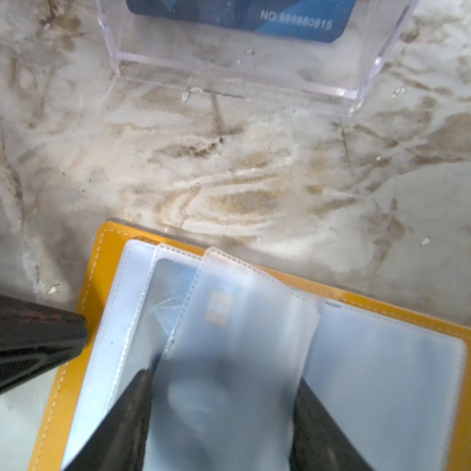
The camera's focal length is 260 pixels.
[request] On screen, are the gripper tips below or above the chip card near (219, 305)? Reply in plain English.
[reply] The gripper tips appear below the chip card near (219, 305) in the image.
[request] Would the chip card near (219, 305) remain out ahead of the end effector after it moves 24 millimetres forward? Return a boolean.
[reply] False
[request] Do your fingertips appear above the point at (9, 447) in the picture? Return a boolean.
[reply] True.
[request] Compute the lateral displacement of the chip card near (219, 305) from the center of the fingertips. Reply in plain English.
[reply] For the fingers to line up with the chip card near (219, 305), the hand should shift 2 millimetres to the right.
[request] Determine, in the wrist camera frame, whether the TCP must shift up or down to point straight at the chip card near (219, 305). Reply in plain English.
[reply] For the fingers to point right at the chip card near (219, 305), the wrist-cam view says move up.
